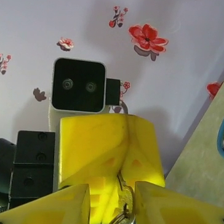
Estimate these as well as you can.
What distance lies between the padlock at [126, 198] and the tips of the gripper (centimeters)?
0.8 centimeters
